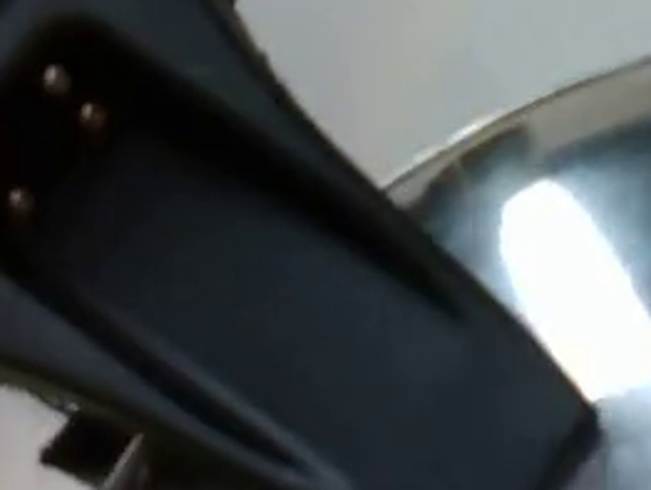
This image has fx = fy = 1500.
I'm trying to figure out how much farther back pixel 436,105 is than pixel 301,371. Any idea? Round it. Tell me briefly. 126 cm.
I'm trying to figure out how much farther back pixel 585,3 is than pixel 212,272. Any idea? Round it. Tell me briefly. 103 cm.
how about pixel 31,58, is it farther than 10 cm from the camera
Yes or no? yes
